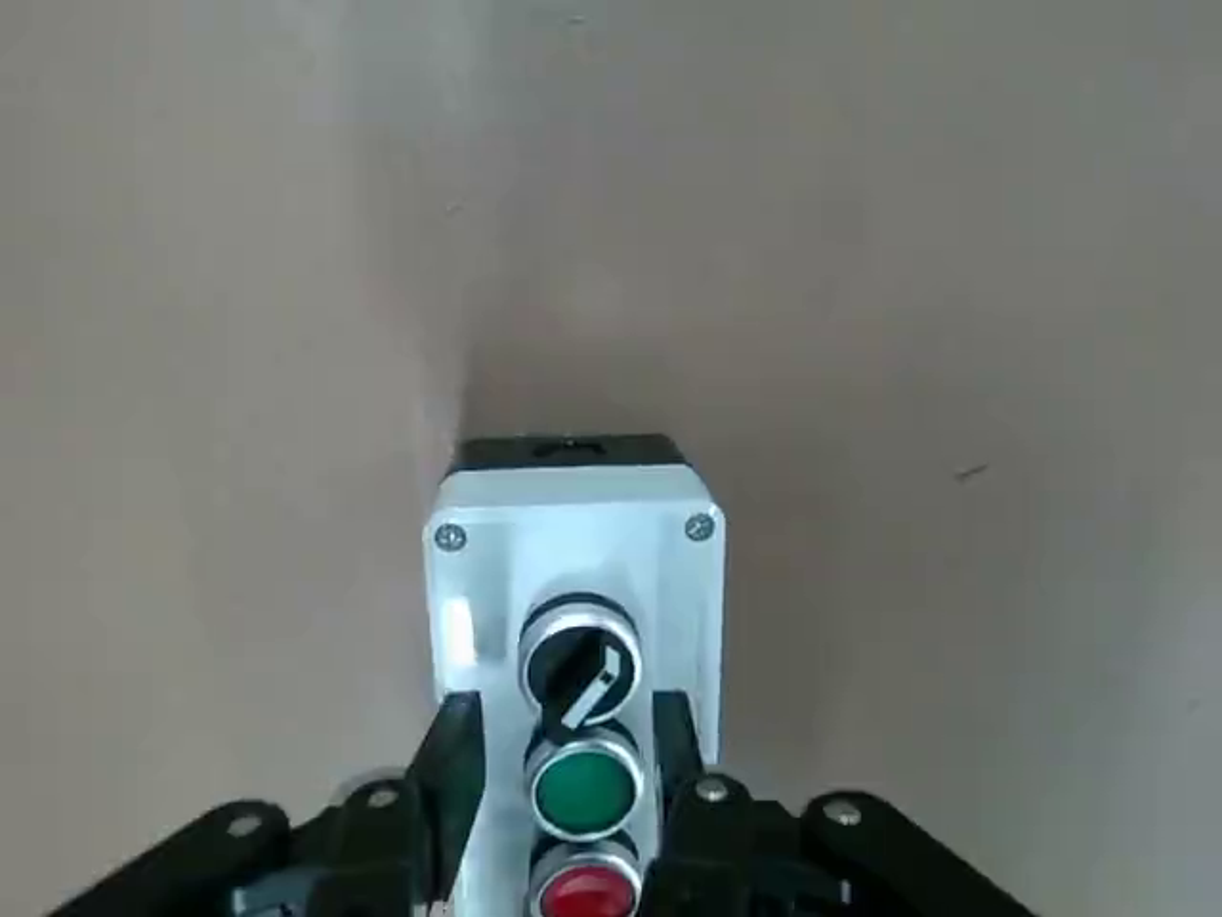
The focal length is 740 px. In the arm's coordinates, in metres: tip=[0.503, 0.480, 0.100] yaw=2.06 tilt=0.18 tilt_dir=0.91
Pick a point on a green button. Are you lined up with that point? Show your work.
Green button: pixel (581, 789)
Spot straight below the gripper: (573, 720)
Error right in the image ≈ 0.001 m
Error up in the image ≈ -0.028 m
Image right, in the arm's axes = (cos(yaw), sin(yaw)) = (cos(2.06), sin(2.06)) = (-0.470, 0.883)
Image up, in the arm's axes = (-sin(yaw), cos(yaw)) = (-0.883, -0.470)
Move = error right × image right + error up × image up = 0.001 × (-0.470, 0.883) + (-0.028) × (-0.883, -0.470) = (0.024, 0.014) m
Target = tip + move = (0.503, 0.480) + (0.024, 0.014) = (0.527, 0.494) m
Length of the move = √(0.024² + 0.014²) = 0.028 m
Lined up (within 0.02 m)? 0.028 ≥ 0.02, so no
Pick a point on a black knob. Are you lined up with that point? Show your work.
Black knob: pixel (577, 669)
Spot straight below the gripper: (573, 720)
Error right in the image ≈ 0.001 m
Error up in the image ≈ 0.006 m
Image right, in the arm's axes = (cos(yaw), sin(yaw)) = (cos(2.06), sin(2.06)) = (-0.470, 0.883)
Image up, in the arm's axes = (-sin(yaw), cos(yaw)) = (-0.883, -0.470)
Move = error right × image right + error up × image up = 0.001 × (-0.470, 0.883) + 0.006 × (-0.883, -0.470) = (-0.006, -0.002) m
Target = tip + move = (0.503, 0.480) + (-0.006, -0.002) = (0.497, 0.478) m
Length of the move = √((-0.006)² + (-0.002)²) = 0.006 m
Lined up (within 0.02 m)? 0.006 < 0.02, so yes
